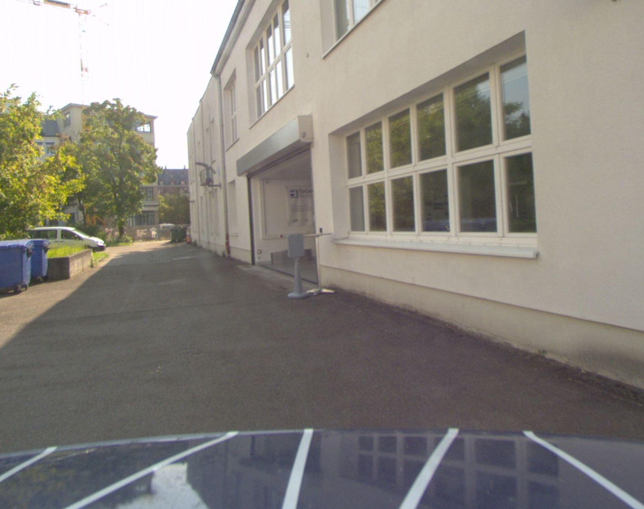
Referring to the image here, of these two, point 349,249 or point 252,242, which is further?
point 252,242

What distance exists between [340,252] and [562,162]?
4874 mm

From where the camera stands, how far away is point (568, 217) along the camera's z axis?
12.1 ft

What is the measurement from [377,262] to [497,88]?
318 cm

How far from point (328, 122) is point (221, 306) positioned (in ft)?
13.6

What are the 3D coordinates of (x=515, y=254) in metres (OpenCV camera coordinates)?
(2.06, -0.01, 4.68)

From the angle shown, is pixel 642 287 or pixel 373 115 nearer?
pixel 642 287

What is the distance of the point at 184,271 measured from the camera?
50.6 feet

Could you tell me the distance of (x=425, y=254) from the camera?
6.14 m

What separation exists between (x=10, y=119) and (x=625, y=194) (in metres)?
17.7

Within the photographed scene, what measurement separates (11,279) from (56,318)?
12.1ft

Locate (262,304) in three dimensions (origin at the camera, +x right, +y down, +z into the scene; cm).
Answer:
(-116, 94, 824)

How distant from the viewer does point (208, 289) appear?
11136 millimetres

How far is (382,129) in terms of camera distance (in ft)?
22.7

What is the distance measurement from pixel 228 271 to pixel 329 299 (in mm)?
7441

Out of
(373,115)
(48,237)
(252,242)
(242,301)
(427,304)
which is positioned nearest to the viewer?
(427,304)

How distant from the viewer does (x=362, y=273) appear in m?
7.38

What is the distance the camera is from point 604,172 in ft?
11.0

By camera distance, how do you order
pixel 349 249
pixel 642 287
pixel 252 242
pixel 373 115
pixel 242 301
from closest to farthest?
1. pixel 642 287
2. pixel 373 115
3. pixel 349 249
4. pixel 242 301
5. pixel 252 242

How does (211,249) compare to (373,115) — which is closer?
(373,115)

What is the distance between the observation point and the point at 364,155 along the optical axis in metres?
7.66

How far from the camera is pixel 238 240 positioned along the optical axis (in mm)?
17468

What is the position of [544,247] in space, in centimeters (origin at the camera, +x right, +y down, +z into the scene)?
(200, -7, 393)
